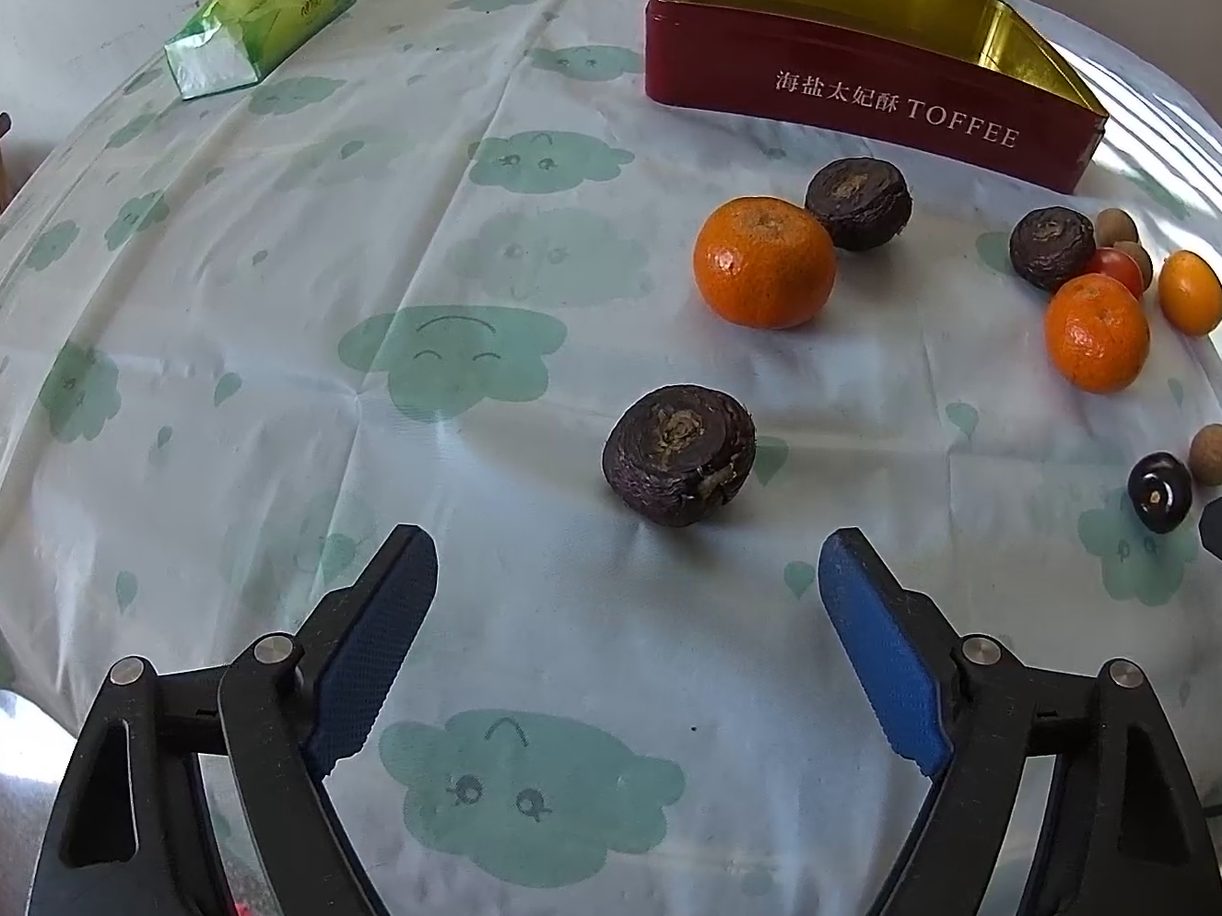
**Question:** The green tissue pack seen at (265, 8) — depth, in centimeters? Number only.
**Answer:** 26.4

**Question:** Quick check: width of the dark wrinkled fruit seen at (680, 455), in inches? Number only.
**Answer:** 1.3

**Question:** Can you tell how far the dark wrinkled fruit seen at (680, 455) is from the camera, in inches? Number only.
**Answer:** 4.9

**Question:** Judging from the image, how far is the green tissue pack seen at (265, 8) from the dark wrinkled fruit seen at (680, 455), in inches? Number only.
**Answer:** 15.5

